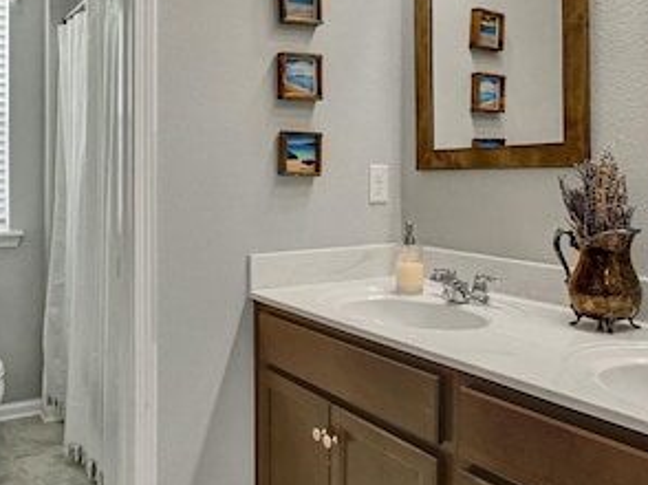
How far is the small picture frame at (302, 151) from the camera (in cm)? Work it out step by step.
Edge pixels: (299, 130), (299, 177)
Physical size ≈ 14.4 cm
Size in the image = 177 - 130 = 47 px
Focal length ≈ 660 px
Depth = focal length × physical size / size in the image = 660 × 14.4 / 47 = 202.2 cm
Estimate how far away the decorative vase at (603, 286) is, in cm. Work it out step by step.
Edge pixels: (606, 230), (605, 332)
Physical size ≈ 22.6 cm
Size in the image = √((606 - 605)² + (332 - 230)²) = 102 px
Depth = focal length × physical size / size in the image = 660 × 22.6 / 102 = 146.2 cm
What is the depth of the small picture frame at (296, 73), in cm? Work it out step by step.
Edge pixels: (299, 52), (299, 100)
Physical size ≈ 15.0 cm
Size in the image = 100 - 52 = 48 px
Depth = focal length × physical size / size in the image = 660 × 15.0 / 48 = 206.2 cm
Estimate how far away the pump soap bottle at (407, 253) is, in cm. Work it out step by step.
Edge pixels: (409, 220), (409, 295)
Physical size ≈ 22.4 cm
Size in the image = 295 - 220 = 75 px
Depth = focal length × physical size / size in the image = 660 × 22.4 / 75 = 197.1 cm
